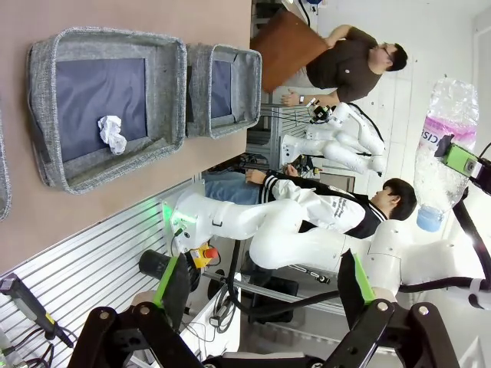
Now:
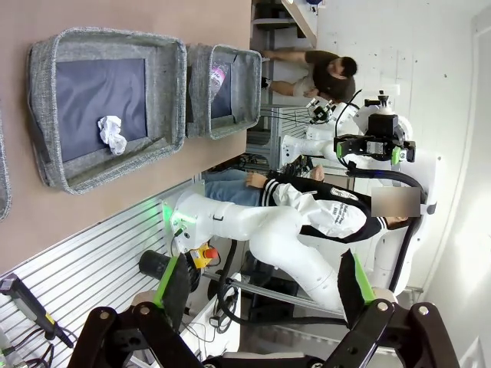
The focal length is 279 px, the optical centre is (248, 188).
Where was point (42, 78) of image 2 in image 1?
[42, 78]
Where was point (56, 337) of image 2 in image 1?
[56, 337]
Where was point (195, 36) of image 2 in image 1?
[195, 35]
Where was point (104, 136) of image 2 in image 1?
[104, 136]
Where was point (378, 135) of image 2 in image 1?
moved
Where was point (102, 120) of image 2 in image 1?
[102, 120]
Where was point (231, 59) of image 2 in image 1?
[231, 59]
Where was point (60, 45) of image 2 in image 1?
[60, 45]
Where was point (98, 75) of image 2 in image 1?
[98, 75]
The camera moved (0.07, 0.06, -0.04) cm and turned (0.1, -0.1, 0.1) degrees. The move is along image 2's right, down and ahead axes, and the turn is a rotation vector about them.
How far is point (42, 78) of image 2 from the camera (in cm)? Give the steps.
Match in image 1: (42, 78)
Lens distortion: too large to triangulate
Depth ≈ 25.2 cm
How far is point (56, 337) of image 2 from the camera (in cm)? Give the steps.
Match in image 1: (56, 337)
Lens distortion: too large to triangulate
Depth ≈ 48.1 cm
